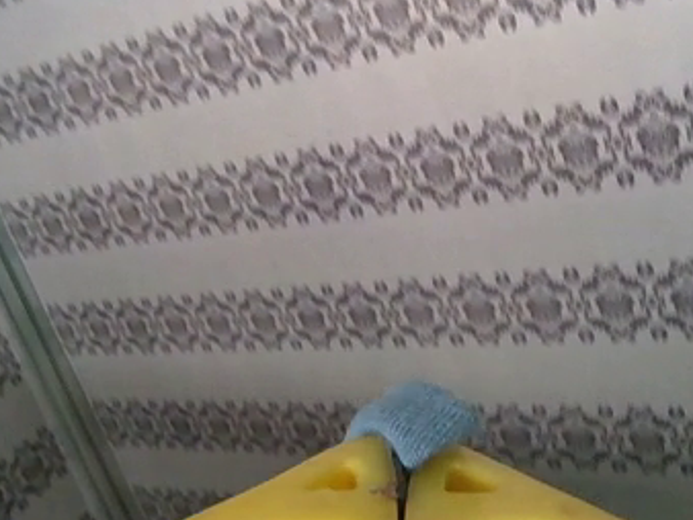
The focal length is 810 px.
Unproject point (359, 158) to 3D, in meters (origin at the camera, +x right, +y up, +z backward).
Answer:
(0.012, 0.088, -0.693)

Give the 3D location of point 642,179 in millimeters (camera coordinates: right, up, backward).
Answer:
(221, 60, -584)

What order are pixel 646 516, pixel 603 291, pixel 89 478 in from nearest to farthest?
1. pixel 603 291
2. pixel 646 516
3. pixel 89 478

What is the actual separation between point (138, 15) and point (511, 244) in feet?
1.295

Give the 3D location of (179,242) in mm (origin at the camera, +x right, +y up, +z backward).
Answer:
(-170, 19, -844)

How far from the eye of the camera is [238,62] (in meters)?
0.705

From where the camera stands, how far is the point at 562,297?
2.179ft

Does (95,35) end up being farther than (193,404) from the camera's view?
No

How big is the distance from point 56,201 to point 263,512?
882 millimetres

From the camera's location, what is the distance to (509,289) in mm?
684

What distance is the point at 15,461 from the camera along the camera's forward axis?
39.24 inches

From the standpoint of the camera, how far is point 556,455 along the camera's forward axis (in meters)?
0.744

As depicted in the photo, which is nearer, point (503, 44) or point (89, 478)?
point (503, 44)

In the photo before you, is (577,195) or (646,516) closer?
(577,195)

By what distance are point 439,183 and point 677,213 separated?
19.0 centimetres

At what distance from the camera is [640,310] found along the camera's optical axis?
2.086 ft

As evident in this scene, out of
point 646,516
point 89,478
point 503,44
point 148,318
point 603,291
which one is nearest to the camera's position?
point 503,44

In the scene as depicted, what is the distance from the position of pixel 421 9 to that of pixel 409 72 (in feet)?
0.174

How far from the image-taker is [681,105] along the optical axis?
545 millimetres

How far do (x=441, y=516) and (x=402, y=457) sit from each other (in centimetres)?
1.2

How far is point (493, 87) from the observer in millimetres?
606

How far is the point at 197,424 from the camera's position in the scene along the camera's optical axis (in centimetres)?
96.8

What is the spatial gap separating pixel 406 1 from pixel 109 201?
1.354 feet
